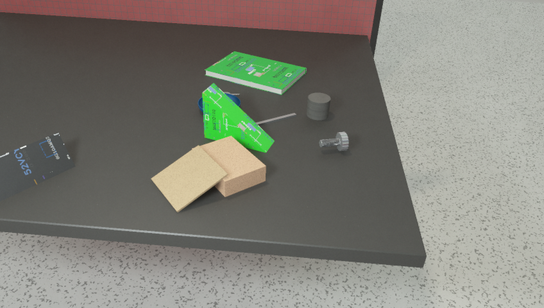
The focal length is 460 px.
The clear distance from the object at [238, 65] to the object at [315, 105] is 98 millimeters.
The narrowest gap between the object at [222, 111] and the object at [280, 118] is 14 millimeters.
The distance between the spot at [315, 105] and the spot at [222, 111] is 223 millimeters.
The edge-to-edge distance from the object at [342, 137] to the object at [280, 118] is 138 millimeters.
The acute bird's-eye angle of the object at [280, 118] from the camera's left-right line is 30°.
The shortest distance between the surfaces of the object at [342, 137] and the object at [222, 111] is 95 millimeters.
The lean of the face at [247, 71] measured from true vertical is 90°.
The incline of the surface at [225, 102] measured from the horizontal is 37°.
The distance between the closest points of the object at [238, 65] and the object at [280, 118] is 101 millimeters.
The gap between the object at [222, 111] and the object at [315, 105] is 129 millimeters.
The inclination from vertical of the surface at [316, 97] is 90°.
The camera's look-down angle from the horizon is 34°.
